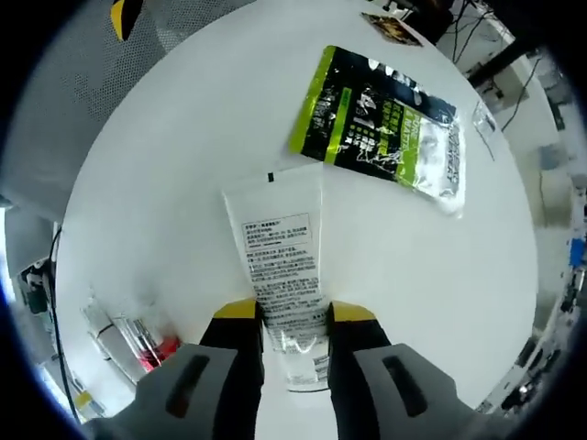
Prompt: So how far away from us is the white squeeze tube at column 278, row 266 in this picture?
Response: about 3.9 in

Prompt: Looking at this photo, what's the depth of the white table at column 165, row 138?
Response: about 4.7 in

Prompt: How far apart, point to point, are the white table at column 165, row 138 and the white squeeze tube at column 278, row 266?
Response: about 5.2 in

